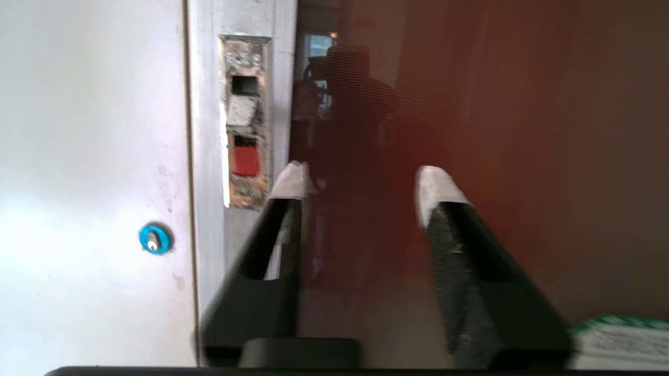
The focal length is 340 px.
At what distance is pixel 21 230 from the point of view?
1.644ft

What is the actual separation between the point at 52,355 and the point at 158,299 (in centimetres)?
23.6

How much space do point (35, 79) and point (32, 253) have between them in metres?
0.264

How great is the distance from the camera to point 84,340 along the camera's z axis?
54.9cm

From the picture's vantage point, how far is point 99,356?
0.555 m

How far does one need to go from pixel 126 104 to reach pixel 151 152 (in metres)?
0.066

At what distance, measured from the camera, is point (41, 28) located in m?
0.410

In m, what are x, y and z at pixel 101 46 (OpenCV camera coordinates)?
(-0.286, -0.175, 0.411)

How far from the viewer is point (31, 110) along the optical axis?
0.444 metres

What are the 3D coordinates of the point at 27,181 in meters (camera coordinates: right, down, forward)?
(-0.435, -0.012, 0.477)

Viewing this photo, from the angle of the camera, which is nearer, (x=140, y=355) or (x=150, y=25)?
(x=150, y=25)

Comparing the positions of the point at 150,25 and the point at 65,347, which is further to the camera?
the point at 65,347

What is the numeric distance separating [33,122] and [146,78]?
7.00 inches

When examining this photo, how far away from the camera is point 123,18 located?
1.301ft

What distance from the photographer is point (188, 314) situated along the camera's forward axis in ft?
1.695

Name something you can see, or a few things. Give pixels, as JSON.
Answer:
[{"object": "small red latch", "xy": [244, 159]}, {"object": "door", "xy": [470, 131]}]

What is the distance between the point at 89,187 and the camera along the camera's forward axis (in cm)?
47.3
